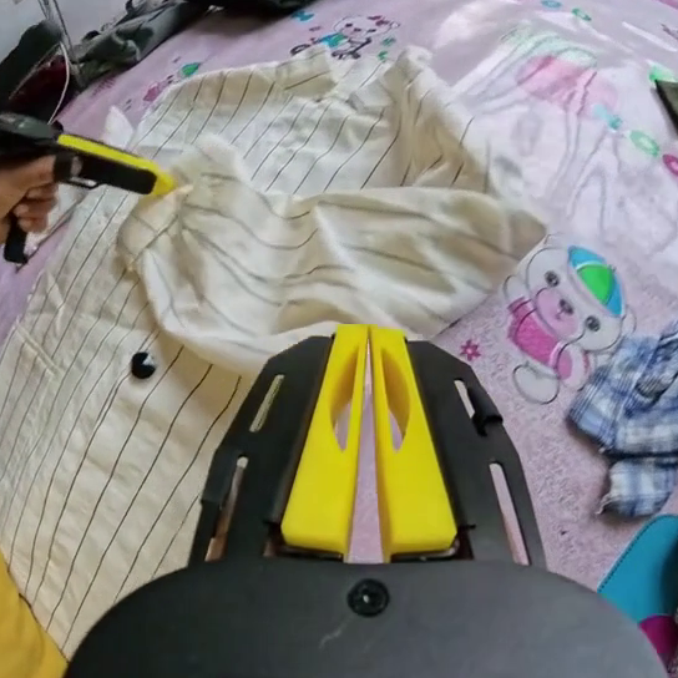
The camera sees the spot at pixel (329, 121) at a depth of 27.9 centimeters.
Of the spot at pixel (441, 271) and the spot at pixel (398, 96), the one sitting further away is the spot at pixel (398, 96).
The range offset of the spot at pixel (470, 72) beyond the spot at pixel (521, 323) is 7.9 centimeters.
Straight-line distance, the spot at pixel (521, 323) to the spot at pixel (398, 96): 21.9 centimeters.
